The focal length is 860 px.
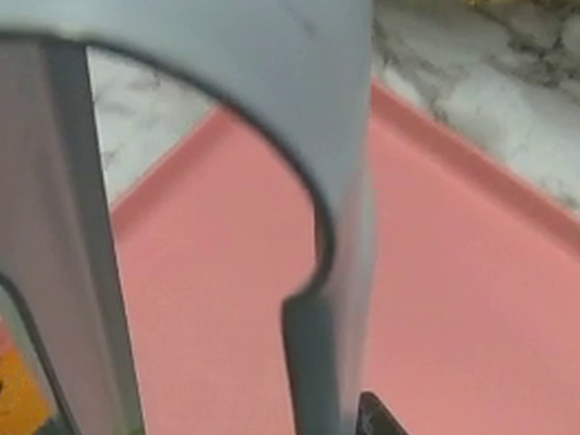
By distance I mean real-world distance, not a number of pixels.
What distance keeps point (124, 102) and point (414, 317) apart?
13.8 cm

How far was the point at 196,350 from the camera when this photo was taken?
283 millimetres

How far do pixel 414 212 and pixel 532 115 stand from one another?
0.224ft

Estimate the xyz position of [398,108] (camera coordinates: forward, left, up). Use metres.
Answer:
(0.325, -0.040, 0.040)

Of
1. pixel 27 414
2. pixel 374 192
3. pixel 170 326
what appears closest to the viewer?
pixel 27 414

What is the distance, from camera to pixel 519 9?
366 millimetres

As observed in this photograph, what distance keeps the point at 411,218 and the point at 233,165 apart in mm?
67

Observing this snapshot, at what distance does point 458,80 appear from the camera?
13.69 inches

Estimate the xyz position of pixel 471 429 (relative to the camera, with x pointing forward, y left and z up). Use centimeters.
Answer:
(27.5, -5.9, -6.9)

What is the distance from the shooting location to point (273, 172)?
31.8 centimetres

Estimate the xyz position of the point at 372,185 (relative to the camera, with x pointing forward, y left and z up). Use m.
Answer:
(0.317, -0.030, 0.011)

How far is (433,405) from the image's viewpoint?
0.279 meters

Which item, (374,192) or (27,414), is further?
(374,192)

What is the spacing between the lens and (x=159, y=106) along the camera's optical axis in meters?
0.334

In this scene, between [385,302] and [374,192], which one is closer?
[385,302]

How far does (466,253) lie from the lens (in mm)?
306

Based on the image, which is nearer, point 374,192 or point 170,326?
point 170,326

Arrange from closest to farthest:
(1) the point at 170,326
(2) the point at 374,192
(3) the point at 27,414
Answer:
1. (3) the point at 27,414
2. (1) the point at 170,326
3. (2) the point at 374,192

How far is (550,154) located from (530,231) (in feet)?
0.124

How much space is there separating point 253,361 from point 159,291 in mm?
41

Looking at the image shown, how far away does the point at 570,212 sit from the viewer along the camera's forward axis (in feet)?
1.004

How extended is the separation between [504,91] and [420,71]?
34mm

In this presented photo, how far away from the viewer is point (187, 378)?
27.9cm
